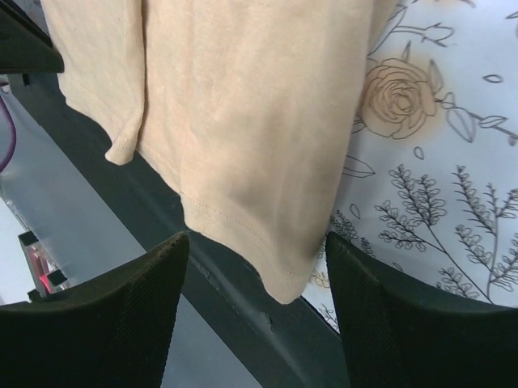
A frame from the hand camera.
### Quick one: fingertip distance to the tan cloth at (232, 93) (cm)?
6.9

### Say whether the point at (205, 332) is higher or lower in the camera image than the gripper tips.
lower

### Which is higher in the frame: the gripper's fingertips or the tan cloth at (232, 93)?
the tan cloth at (232, 93)

